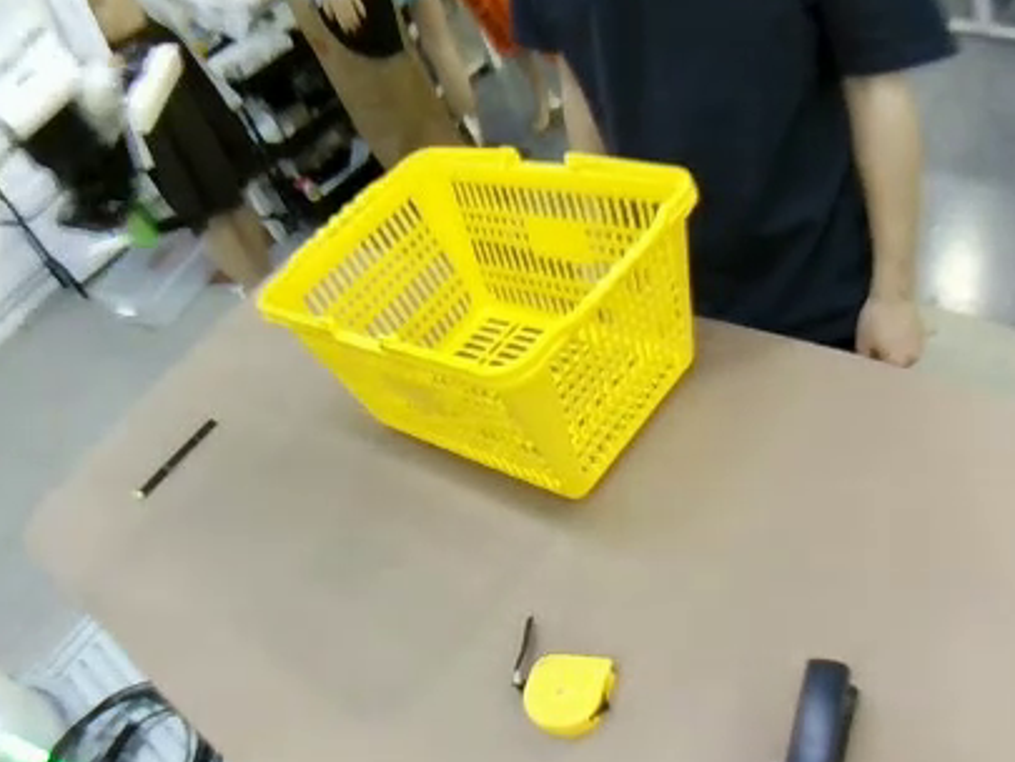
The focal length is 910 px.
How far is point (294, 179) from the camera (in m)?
3.192
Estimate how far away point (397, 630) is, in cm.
75.9
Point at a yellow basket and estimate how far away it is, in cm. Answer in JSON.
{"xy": [497, 299], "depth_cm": 97.0}
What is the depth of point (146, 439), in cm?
111.5
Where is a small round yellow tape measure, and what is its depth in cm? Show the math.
Location: (565, 695)
Edge pixels: (524, 693), (607, 699)
Size in pixels = sqrt((607 - 524)^2 + (699 - 693)^2) = 83 px
Real size: about 6.1 cm
Distance from the camera = focal length * real size / size in pixels = 910 * 6.1 / 83 = 66.9 cm
